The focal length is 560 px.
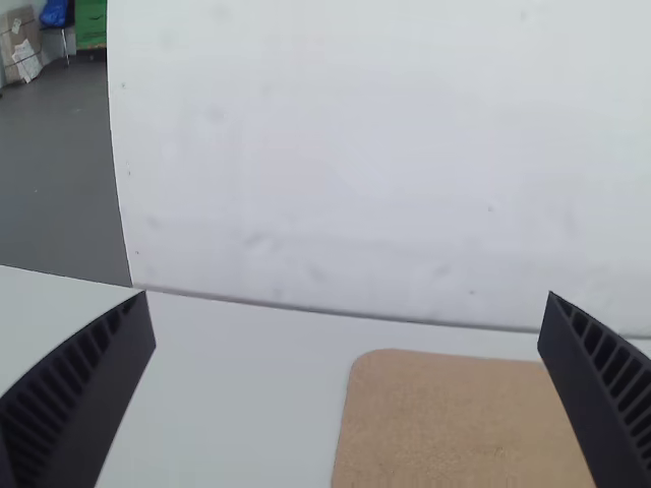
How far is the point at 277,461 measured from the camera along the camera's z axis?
42.6 centimetres

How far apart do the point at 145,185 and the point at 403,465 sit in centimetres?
67.2

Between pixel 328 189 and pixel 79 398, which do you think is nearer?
pixel 79 398

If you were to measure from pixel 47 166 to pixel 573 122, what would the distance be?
9.308ft

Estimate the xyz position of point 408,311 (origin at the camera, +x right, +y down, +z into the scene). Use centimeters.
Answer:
(10.0, 10.0, 97.4)

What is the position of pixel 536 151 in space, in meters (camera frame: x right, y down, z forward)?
(0.272, -0.149, 0.772)

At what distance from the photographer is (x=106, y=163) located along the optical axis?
2.724 meters

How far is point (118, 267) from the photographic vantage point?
1.931 metres

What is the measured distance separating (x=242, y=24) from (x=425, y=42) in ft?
0.840

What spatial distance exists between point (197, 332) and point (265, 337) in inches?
2.82

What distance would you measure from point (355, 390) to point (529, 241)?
1.573 ft

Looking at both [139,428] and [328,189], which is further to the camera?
[328,189]

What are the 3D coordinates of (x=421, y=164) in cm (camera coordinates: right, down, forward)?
(10.3, -13.1, 81.0)

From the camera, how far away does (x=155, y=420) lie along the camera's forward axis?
44.9 centimetres

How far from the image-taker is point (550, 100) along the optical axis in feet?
2.372

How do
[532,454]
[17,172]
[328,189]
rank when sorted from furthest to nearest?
[17,172]
[328,189]
[532,454]

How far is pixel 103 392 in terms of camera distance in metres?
0.100

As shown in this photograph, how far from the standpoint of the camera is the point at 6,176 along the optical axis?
2.577 metres

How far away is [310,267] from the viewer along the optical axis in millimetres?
945

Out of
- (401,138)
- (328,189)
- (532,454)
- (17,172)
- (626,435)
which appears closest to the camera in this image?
(626,435)

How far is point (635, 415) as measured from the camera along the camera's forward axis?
87 millimetres

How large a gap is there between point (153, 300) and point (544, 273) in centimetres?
62.1

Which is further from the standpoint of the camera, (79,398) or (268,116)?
(268,116)
